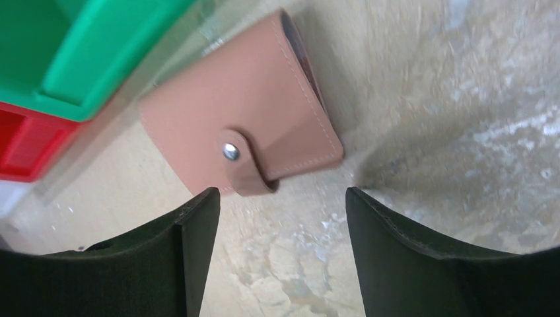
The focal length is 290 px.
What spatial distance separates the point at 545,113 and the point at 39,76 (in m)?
0.240

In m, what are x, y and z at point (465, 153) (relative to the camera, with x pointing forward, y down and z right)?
(0.126, -0.004, 0.080)

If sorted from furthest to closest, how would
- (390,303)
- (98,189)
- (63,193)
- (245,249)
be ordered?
(63,193), (98,189), (245,249), (390,303)

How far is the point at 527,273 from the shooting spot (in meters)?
0.042

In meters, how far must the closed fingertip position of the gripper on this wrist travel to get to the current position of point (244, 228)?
0.070

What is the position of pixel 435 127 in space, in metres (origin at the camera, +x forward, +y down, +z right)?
(0.126, -0.016, 0.066)

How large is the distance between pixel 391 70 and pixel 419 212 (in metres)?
0.074

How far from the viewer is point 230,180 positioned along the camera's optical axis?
157mm

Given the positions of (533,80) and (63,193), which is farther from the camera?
(63,193)

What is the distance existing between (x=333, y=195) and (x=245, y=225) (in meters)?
0.074

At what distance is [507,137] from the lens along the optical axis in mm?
117

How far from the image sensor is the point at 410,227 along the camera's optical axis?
91 millimetres

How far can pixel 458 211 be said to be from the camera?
0.138 m

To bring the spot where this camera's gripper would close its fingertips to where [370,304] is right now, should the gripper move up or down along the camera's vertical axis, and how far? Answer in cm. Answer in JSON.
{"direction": "down", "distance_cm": 3.9}

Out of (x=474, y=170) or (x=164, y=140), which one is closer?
(x=474, y=170)

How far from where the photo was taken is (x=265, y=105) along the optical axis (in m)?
0.131

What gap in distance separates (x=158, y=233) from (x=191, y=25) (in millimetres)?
117

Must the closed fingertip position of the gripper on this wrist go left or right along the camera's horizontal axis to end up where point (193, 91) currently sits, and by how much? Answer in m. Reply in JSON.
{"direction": "left", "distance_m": 0.044}

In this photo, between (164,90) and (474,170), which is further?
(164,90)

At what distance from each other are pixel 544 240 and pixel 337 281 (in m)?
0.113

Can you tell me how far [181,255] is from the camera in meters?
0.095

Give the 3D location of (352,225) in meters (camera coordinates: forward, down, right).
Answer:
(0.137, 0.030, 0.032)

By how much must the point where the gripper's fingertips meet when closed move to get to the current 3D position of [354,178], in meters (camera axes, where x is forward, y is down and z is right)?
(0.004, -0.007, 0.039)

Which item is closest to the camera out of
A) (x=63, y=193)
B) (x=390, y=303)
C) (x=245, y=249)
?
(x=390, y=303)

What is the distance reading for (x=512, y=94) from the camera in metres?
0.110

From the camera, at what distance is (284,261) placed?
0.670 feet

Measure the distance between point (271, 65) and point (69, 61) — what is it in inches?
3.94
